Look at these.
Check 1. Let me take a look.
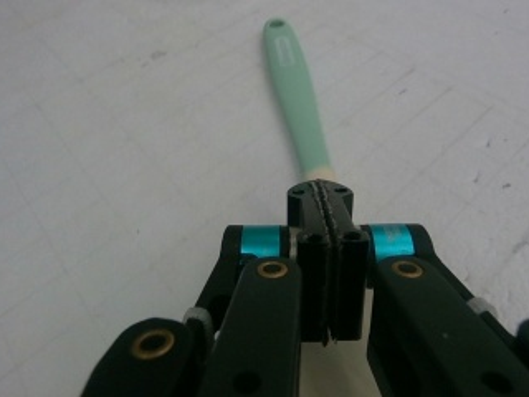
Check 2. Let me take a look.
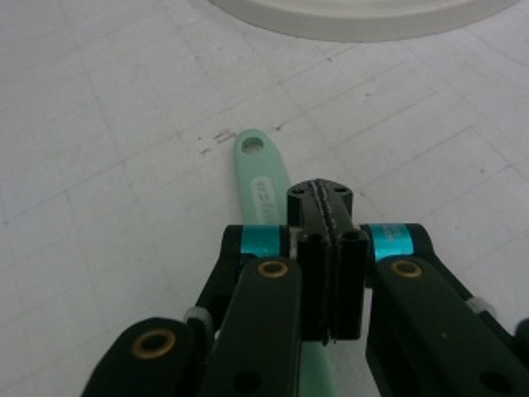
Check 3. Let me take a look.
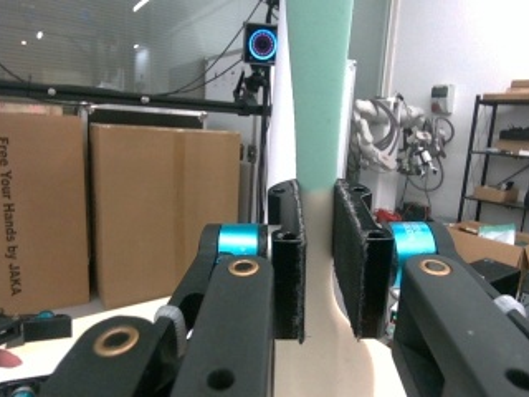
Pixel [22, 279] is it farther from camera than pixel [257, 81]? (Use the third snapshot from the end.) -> no
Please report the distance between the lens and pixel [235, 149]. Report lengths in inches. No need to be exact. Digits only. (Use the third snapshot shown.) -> 82
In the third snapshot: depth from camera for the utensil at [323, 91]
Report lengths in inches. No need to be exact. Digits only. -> 3
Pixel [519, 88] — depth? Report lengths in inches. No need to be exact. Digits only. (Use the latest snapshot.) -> 100
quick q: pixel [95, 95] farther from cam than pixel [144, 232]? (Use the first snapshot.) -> yes
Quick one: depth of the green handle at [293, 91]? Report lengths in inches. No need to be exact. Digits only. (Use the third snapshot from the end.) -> 6
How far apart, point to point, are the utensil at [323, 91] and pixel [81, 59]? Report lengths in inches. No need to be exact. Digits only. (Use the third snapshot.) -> 108
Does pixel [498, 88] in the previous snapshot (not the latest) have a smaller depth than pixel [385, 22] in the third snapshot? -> yes
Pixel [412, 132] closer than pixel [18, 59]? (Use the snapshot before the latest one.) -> yes
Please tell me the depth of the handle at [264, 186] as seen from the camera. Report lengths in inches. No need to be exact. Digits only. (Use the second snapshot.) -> 5
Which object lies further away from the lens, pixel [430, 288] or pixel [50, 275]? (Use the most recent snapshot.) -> pixel [50, 275]
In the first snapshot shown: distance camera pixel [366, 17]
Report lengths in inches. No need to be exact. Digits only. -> 8
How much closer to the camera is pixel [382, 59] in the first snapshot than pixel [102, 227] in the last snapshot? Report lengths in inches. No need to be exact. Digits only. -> 62
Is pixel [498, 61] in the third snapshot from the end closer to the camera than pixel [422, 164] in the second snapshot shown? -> no
